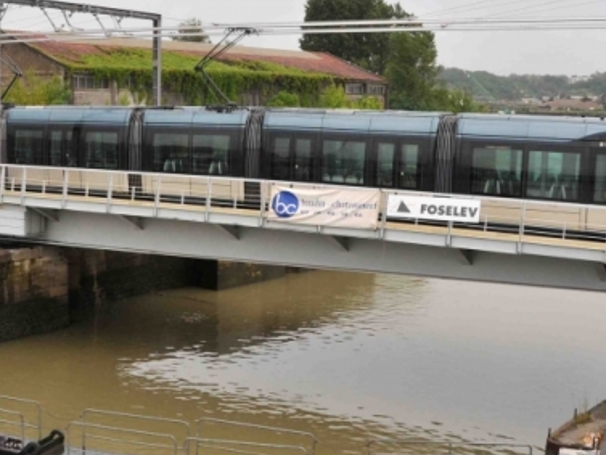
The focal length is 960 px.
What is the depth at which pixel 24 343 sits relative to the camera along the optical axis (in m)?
28.1

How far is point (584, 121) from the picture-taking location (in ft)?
72.8

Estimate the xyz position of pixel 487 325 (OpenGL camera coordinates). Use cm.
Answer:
(593, -316, -3257)

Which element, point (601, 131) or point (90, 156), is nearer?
point (601, 131)

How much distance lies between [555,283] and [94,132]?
13970mm

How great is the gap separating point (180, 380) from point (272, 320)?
25.9 ft

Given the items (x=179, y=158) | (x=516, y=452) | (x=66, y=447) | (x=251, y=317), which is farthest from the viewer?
(x=251, y=317)

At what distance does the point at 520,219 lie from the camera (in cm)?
2075

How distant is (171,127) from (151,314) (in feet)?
28.4

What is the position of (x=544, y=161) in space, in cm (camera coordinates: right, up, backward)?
(523, 147, -2193)

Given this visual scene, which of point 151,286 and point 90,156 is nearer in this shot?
point 90,156

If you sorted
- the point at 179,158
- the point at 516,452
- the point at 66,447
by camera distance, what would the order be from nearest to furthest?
the point at 66,447
the point at 516,452
the point at 179,158

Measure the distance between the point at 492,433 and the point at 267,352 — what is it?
8.49 metres

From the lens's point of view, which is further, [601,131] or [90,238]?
[90,238]

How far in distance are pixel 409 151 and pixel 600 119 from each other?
4.18 meters

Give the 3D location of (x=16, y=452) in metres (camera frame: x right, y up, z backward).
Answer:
(-4.52, -3.58, -14.91)

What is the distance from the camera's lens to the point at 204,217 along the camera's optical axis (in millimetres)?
22682

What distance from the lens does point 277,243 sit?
2306 centimetres

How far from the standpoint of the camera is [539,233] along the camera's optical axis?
21032mm

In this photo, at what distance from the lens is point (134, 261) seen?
113 ft

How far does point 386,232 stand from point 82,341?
12.0m

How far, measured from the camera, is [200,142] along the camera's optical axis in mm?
25950

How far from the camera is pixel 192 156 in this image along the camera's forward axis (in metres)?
26.1
